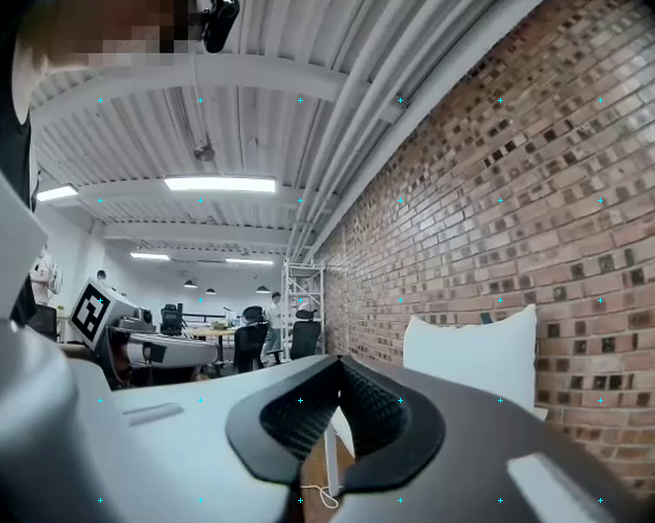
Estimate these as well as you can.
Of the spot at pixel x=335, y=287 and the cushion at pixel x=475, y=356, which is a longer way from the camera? spot at pixel x=335, y=287
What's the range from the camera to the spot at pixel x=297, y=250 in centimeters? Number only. 414
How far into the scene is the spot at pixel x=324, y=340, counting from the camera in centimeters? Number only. 272
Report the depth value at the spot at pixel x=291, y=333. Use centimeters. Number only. 250
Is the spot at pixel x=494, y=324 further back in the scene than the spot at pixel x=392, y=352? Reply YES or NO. NO.
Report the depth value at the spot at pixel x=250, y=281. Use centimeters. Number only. 468
